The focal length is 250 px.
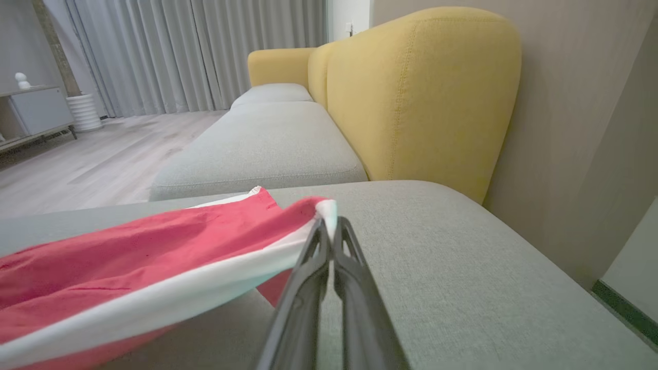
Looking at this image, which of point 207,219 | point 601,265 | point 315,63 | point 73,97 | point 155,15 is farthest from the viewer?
point 155,15

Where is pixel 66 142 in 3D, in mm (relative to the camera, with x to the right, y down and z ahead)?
(-2489, -598, 2294)

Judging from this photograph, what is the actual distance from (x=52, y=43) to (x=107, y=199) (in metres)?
2.379

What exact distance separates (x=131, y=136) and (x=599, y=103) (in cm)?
308.5

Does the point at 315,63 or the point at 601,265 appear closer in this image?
the point at 601,265

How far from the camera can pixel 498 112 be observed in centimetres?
56.4

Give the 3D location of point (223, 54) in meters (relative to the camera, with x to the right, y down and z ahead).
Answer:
(-1.326, -1.893, 3.133)

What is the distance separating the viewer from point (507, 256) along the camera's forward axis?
1.015 feet

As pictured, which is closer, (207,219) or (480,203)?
(207,219)

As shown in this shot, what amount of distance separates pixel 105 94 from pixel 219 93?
141.4cm

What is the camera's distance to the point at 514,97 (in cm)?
55.4

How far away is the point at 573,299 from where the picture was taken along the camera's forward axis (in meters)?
0.258

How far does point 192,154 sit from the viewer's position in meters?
0.709

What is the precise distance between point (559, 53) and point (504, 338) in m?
0.587

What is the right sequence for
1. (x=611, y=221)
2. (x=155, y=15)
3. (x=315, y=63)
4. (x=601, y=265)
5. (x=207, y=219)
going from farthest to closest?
(x=155, y=15)
(x=315, y=63)
(x=601, y=265)
(x=611, y=221)
(x=207, y=219)

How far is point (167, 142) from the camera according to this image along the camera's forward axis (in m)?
2.132

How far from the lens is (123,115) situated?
10.732 feet

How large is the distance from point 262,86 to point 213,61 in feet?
4.314

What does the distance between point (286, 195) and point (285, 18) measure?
3.484 metres

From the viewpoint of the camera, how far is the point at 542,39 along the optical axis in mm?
512

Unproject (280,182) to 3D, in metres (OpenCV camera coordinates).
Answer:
(-0.118, -0.057, 0.620)

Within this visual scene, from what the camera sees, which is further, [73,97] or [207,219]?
[73,97]

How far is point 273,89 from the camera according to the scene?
212.3cm
